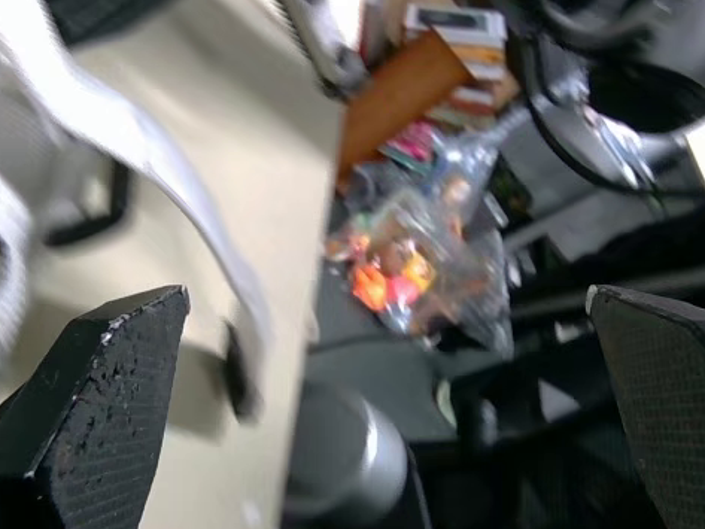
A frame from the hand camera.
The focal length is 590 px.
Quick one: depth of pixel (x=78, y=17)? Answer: 0.116 meters.
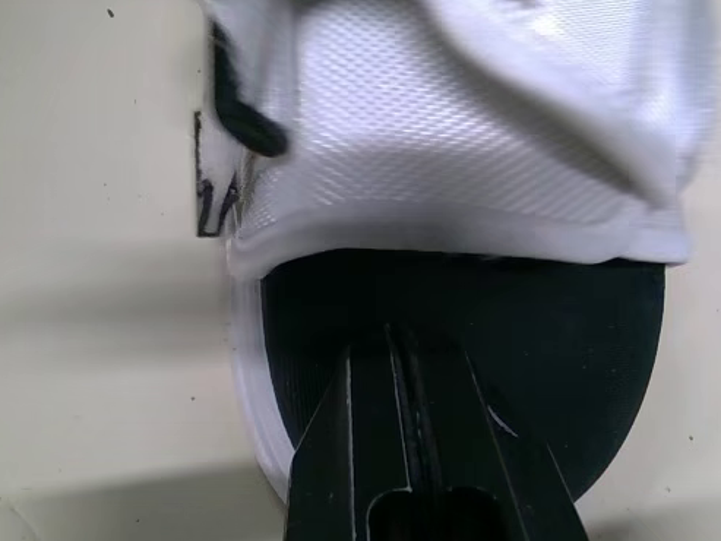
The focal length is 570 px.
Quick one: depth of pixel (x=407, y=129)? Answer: 0.082 meters.
